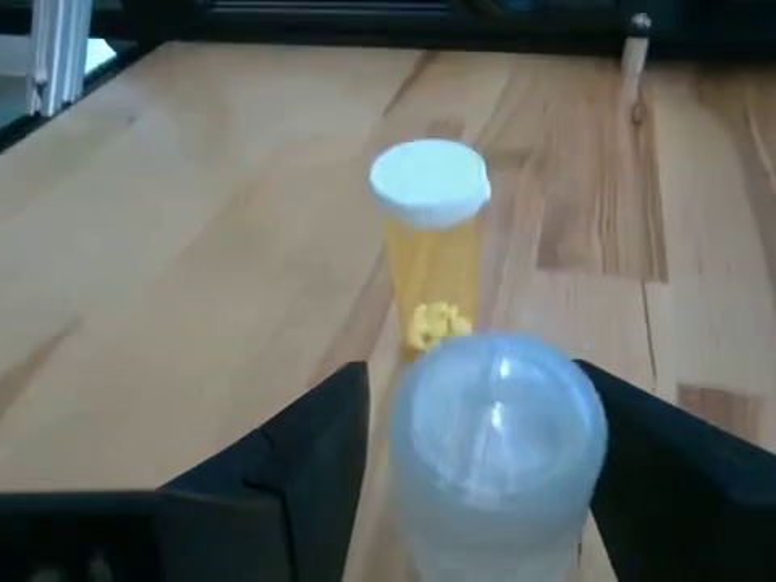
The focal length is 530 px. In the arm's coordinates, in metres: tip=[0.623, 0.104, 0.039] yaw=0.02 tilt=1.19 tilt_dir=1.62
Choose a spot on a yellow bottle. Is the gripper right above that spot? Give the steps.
Yellow bottle: pixel (430, 243)
Where the gripper would land: (473, 466)
Offset right in the picture ~ -0.008 m
Offset up in the picture ~ 0.028 m
Picture right, in the arm's axes = (cos(yaw), sin(yaw)) = (cos(0.02), sin(0.02)) = (1.000, 0.020)
Picture up, in the arm's axes = (-sin(yaw), cos(yaw)) = (-0.020, 1.000)
Move = offset right * picture right + offset up * picture up = -0.008 * (1.000, 0.020) + 0.028 * (-0.020, 1.000) = (-0.009, 0.028) m
New position = tip + move = (0.623, 0.104) + (-0.009, 0.028) = (0.614, 0.132) m
Distance to move = sqrt((-0.009)**2 + 0.028**2) = 0.029 m
Lined up (within 0.02 m)? 0.029 >= 0.02, so no
